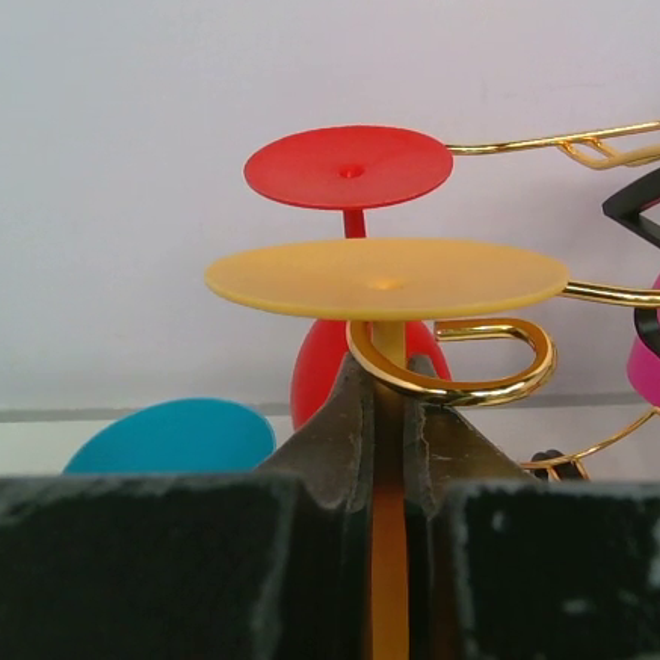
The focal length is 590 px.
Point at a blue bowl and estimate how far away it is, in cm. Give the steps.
Position in the image: (188, 434)
Endpoints: (93, 437), (272, 434)
Span in pixels = sqrt((272 - 93)^2 + (437 - 434)^2) = 179 px
Physical span: about 7.4 cm
Depth = focal length * physical span / span in pixels = 590 * 7.4 / 179 = 24.4 cm
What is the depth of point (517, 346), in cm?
52.9
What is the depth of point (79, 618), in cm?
3.0
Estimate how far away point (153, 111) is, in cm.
42.1
